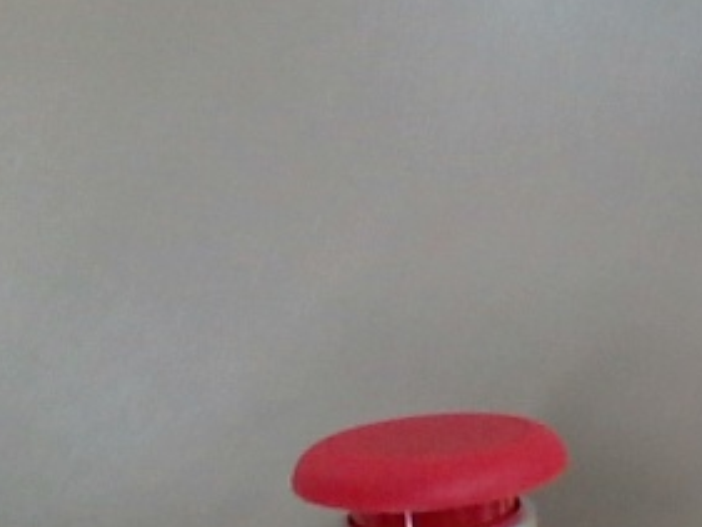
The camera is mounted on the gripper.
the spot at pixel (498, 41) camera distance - 41.2 centimeters
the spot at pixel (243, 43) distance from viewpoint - 43.0 centimeters
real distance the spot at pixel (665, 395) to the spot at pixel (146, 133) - 25.4 centimeters
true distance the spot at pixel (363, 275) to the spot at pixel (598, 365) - 11.2 centimeters
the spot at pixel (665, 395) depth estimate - 41.7 centimeters
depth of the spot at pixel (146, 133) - 44.2 centimeters
